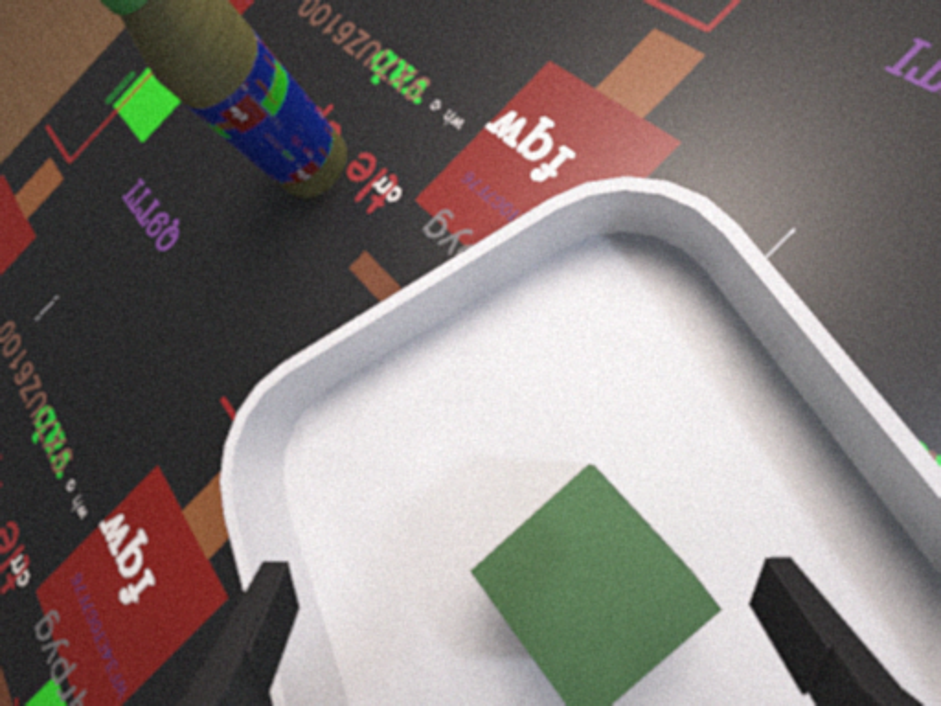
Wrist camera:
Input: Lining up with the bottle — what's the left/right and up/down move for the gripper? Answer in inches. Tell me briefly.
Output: I'd say 4.7 in to the left and 4.0 in up.
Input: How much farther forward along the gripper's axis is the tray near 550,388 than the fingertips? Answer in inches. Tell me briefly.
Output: I'd say 4.9 in.
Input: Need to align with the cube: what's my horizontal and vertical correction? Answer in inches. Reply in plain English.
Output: 1.1 in to the right and 1.8 in down in the tool frame.
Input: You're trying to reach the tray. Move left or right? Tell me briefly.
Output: Right, I think.
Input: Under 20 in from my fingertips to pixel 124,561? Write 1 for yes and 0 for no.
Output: 1
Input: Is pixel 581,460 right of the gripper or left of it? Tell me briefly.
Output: Easy: right.
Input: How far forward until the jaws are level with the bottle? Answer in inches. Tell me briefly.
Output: Around 7.1 in forward.
